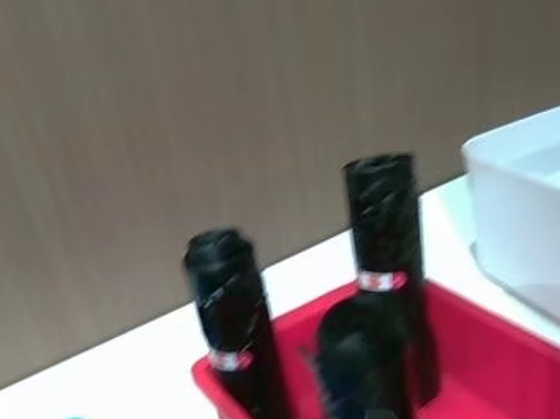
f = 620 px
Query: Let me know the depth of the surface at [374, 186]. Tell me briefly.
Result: The depth of the surface at [374, 186] is 38.4 cm.
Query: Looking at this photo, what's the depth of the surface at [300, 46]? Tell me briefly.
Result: The z-distance from the camera to the surface at [300, 46] is 58.0 cm.
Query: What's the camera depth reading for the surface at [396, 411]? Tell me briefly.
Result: The range from the camera to the surface at [396, 411] is 25.2 cm.
